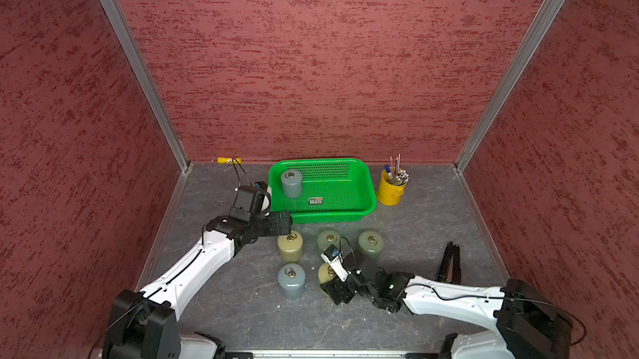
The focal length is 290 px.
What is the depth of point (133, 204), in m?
0.92
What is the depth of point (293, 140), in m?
1.18
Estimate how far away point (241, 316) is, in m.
0.84
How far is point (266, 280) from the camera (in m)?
0.91
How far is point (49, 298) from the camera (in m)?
0.62
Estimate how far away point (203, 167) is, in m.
1.23
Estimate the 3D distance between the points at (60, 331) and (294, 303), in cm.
56.0
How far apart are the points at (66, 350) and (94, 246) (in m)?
0.24
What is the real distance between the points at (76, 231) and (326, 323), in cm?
68.5
